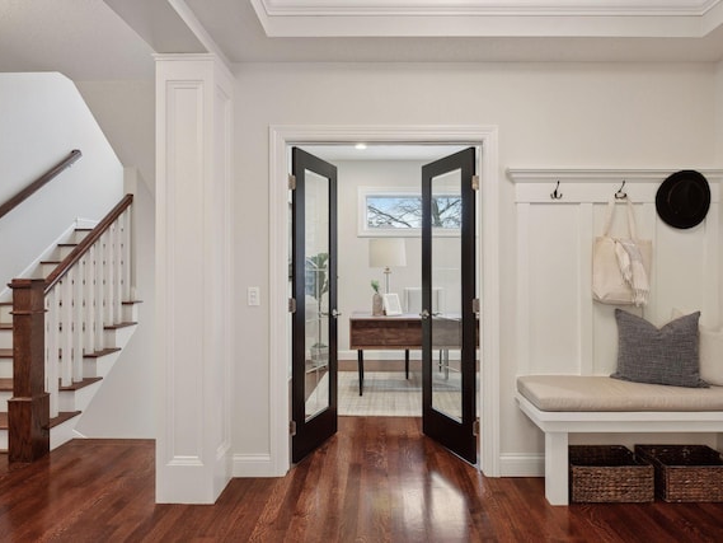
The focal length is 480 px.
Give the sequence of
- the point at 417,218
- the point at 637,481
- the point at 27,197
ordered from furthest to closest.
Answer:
the point at 417,218, the point at 27,197, the point at 637,481

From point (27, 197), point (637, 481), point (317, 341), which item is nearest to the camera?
point (637, 481)

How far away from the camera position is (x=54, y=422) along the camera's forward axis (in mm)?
3368

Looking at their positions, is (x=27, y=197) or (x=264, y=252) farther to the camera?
(x=27, y=197)

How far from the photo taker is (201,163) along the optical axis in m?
2.60

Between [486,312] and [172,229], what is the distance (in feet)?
6.14

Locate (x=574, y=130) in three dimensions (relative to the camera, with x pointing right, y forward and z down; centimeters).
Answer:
(131, 290, -86)

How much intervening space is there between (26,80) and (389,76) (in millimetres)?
3607

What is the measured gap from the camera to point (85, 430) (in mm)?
4681

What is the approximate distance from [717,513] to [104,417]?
188 inches

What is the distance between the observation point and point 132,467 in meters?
3.10

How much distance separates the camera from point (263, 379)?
117 inches

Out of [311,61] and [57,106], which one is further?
[57,106]

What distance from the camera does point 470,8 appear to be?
255 cm

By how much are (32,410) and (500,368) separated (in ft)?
9.84

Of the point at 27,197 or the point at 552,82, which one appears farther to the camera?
the point at 27,197

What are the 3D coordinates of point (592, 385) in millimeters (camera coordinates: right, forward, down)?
(1288, 2632, 636)

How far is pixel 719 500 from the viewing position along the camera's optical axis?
2.52 meters

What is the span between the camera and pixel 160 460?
260cm

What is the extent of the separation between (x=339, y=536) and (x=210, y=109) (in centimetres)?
224

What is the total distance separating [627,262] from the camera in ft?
8.97

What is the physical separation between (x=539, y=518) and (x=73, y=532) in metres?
2.25

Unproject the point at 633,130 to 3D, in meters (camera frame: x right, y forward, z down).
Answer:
(1.66, 2.88, -0.86)
